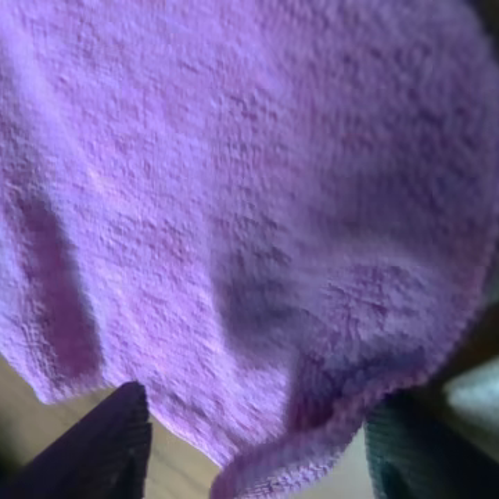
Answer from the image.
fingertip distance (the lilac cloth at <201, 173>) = 5.1 cm
